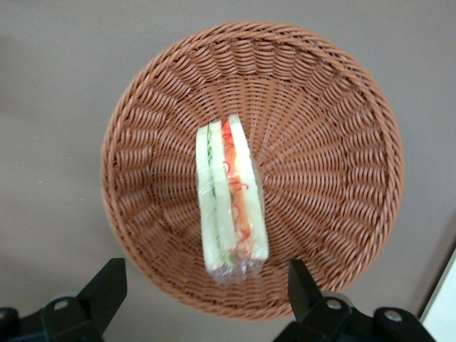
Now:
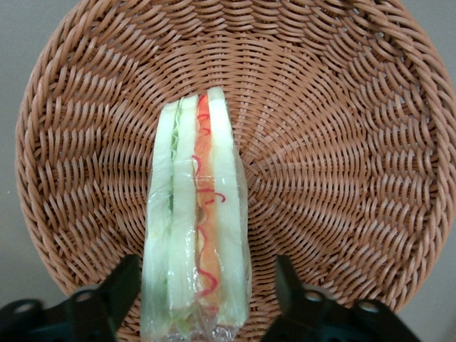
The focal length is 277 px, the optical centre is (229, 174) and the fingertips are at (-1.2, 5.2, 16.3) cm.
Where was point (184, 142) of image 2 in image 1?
[216, 153]
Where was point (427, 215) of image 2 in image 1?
[384, 192]
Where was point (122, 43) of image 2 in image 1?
[168, 89]
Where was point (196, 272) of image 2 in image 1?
[235, 230]
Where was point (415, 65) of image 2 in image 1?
[364, 94]
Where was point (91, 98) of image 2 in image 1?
[146, 127]
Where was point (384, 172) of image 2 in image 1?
[356, 166]
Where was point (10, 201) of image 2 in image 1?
[84, 206]
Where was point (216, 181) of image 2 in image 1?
[241, 176]
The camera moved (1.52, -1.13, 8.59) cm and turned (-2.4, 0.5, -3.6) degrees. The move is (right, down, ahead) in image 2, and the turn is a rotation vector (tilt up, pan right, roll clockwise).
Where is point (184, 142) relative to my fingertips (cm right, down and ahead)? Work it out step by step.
In image 1: (216, 153)
Lens distortion: small
Corrected for the turn = (216, 153) rotated by (2.4, -0.5, 3.6) degrees = (215, 140)
Shift in x = 215 - 184 = 31 px
Pixels from centre = 215 - 229 = -14 px
Depth = (focal length * move right - pixels from centre * move ahead) / shift = (277 * 1.52 - (-14) * 8.59) / 31 = (421.04 - (-120.26)) / 31 = 541.3 / 31 = 17.5 cm
Right of the camera = (x - centre x) * depth / focal length = (184 - 229) * 17.5 / 277 = -2.8 cm
Down from the camera = (y - centre y) * depth / focal length = (142 - 174) * 17.5 / 277 = -2.0 cm
Offset = (right, down, depth) - fingertips = (-2.8, -2.0, 17.5) - (-1.2, 5.2, 16.3) = (-1.6, -7.2, 1.2) cm
If I closed now, would that point be between the fingertips? no
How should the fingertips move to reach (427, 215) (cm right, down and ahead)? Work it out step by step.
In image 1: (384, 192)
Lens distortion: small
Corrected for the turn = (384, 192) rotated by (2.4, -0.5, 3.6) degrees = (379, 190)
Shift in x = 379 - 427 = -48 px
Pixels from centre = 379 - 229 = 150 px
Depth = (focal length * move right - pixels from centre * move ahead) / shift = (277 * 1.52 - 150 * 8.59) / (-48) = (421.04 - 1288.5) / (-48) = -867.46 / (-48) = 18.1 cm
Right of the camera = (x - centre x) * depth / focal length = (427 - 229) * 18.1 / 277 = 12.9 cm
Down from the camera = (y - centre y) * depth / focal length = (215 - 174) * 18.1 / 277 = 2.7 cm
Offset = (right, down, depth) - fingertips = (12.9, 2.7, 18.1) - (-1.2, 5.2, 16.3) = (14.1, -2.5, 1.8) cm
If I closed now, would that point be between the fingertips? no
